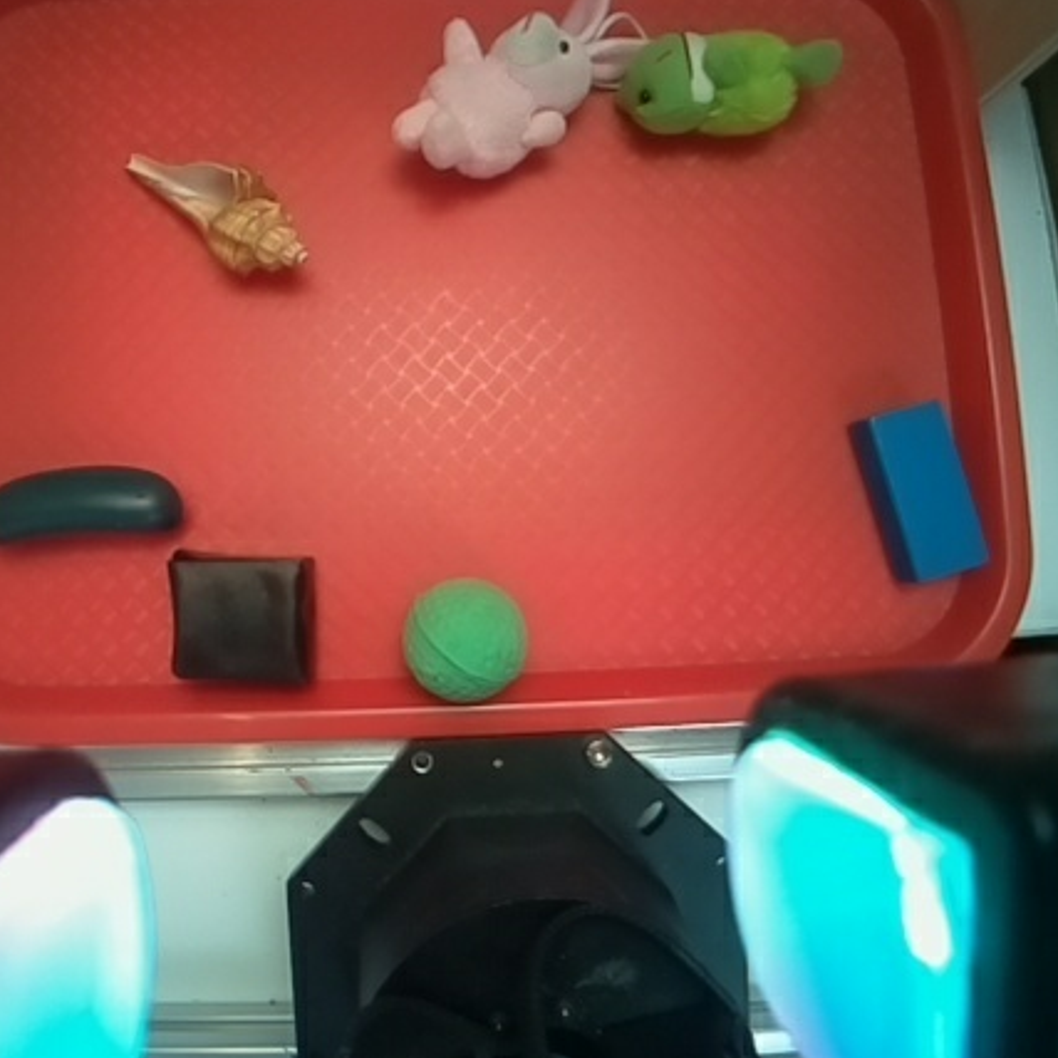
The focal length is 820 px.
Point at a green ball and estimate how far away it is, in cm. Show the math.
Pixel: (469, 640)
Edge pixels: (405, 641), (526, 641)
Size in the image = 526 - 405 = 121 px
True size ≈ 3.8 cm
Depth = focal length * true size / size in the image = 820 * 3.8 / 121 = 25.8 cm
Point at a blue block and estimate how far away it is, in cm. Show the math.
Pixel: (922, 491)
Edge pixels: (895, 412), (946, 578)
Size in the image = sqrt((946 - 895)^2 + (578 - 412)^2) = 174 px
True size ≈ 6.0 cm
Depth = focal length * true size / size in the image = 820 * 6.0 / 174 = 28.3 cm
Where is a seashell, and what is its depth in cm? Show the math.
Pixel: (224, 209)
Edge pixels: (197, 229), (253, 173)
Size in the image = sqrt((253 - 197)^2 + (229 - 173)^2) = 79 px
True size ≈ 2.7 cm
Depth = focal length * true size / size in the image = 820 * 2.7 / 79 = 28.0 cm
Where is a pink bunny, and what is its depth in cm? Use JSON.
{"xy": [496, 95], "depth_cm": 27.0}
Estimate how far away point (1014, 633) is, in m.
0.274
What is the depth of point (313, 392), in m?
0.291
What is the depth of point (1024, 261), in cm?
30.9
